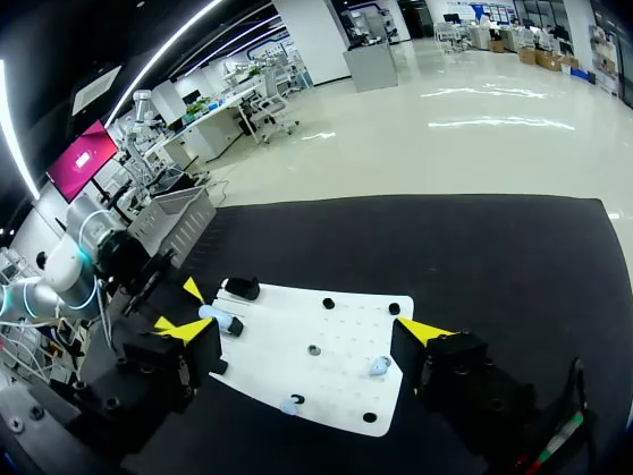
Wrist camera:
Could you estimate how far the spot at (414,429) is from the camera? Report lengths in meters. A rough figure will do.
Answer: 0.16
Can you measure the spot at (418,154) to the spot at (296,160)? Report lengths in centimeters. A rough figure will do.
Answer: 119
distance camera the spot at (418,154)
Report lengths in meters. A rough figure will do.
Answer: 1.66
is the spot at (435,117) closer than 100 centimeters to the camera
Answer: No.
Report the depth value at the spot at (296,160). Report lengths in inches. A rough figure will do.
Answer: 91
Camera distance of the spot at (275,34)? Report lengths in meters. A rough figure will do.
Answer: 4.05
